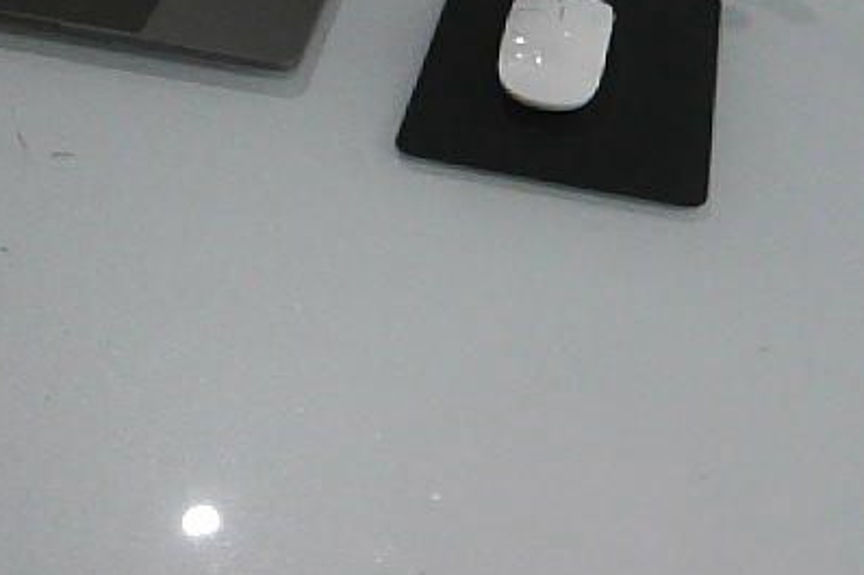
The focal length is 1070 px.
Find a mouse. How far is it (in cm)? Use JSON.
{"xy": [554, 44], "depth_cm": 58.5}
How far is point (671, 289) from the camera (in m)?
0.514
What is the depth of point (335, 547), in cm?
41.0
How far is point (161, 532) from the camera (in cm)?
40.6
